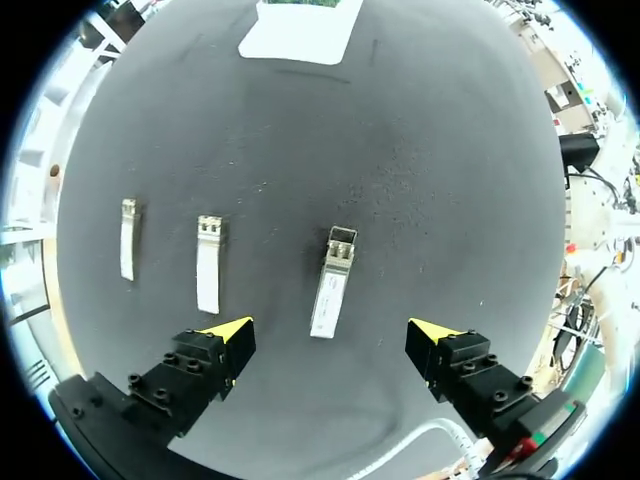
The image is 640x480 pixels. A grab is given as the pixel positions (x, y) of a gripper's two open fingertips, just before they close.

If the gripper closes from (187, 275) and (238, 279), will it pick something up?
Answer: Yes

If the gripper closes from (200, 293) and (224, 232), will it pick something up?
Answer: No

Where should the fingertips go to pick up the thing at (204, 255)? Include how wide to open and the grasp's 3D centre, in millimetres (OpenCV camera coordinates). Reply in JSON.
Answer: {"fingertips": [[186, 261], [238, 270]], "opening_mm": 36, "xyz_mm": [-70, 12, 109]}

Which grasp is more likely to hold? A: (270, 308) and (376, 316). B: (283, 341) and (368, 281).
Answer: A

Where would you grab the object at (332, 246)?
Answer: [[299, 278], [362, 289]]

